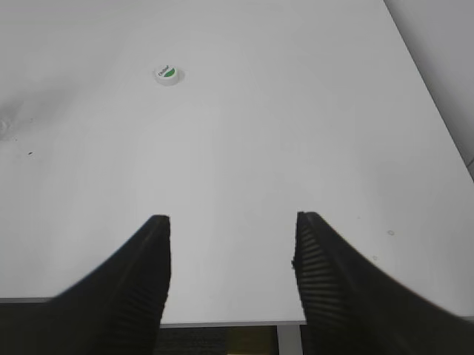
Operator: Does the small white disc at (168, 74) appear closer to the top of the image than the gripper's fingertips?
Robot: yep
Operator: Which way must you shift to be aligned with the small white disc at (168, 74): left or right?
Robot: left
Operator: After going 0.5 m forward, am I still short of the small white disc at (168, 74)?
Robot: nope
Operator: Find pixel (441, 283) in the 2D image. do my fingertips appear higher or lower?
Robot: higher
